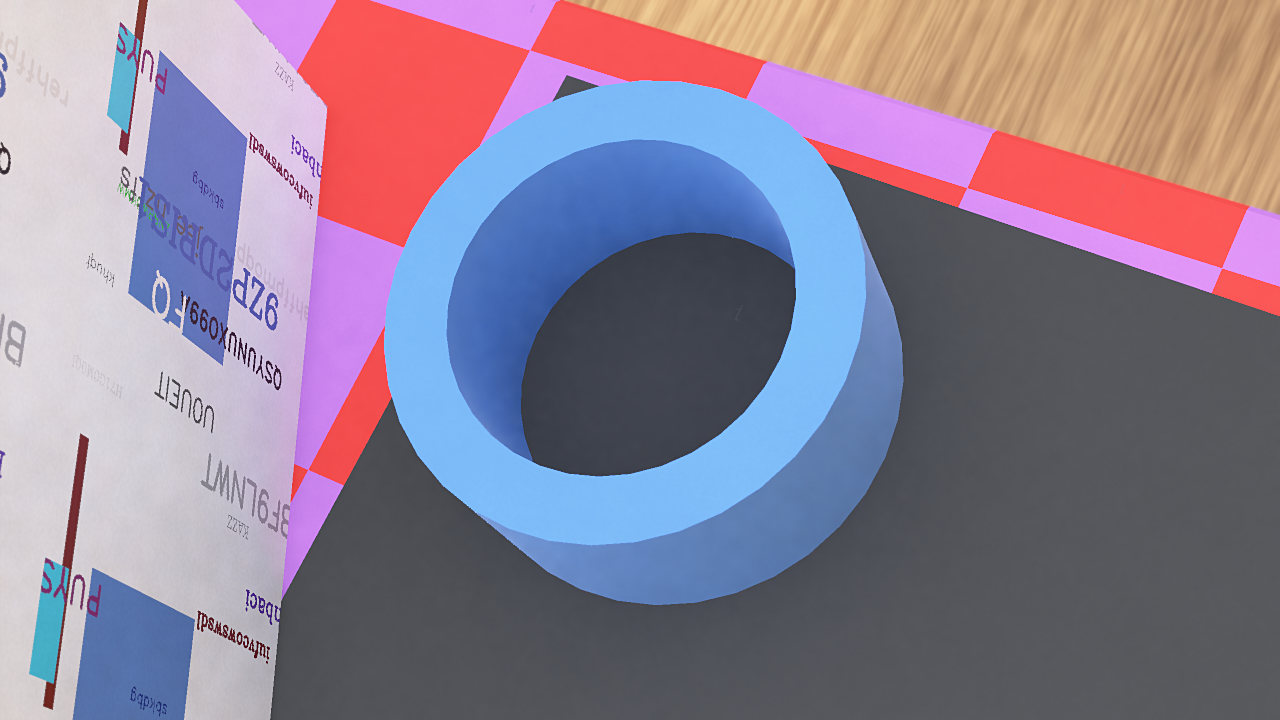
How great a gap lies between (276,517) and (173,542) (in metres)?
0.049

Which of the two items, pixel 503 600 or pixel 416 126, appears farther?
pixel 416 126

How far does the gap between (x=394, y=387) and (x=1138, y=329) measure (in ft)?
0.528

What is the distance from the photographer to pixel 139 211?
0.412 m

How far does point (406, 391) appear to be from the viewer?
0.418 m

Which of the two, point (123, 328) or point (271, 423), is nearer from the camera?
point (123, 328)

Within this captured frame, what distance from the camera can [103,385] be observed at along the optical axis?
0.393 meters

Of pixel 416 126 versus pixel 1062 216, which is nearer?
pixel 1062 216

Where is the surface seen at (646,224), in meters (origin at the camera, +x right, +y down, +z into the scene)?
(0.002, -0.032, 0.463)

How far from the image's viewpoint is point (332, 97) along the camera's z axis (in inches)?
20.12

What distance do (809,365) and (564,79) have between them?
13.3cm

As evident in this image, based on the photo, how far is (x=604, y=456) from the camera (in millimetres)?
453

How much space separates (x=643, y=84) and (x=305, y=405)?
12.0 cm

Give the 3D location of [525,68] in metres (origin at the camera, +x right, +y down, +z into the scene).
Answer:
(-0.029, -0.073, 0.498)

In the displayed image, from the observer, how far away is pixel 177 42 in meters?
0.434

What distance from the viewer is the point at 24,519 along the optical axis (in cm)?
36.3

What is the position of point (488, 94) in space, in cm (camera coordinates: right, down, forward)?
(-3.8, -6.7, 49.8)

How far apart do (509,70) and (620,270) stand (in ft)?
0.217

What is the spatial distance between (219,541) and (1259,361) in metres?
0.228

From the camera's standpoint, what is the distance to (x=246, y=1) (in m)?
0.531

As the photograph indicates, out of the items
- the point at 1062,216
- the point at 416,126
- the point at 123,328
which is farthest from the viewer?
the point at 416,126

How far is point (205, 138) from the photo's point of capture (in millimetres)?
443

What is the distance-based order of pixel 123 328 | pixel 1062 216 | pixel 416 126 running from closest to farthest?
pixel 123 328
pixel 1062 216
pixel 416 126
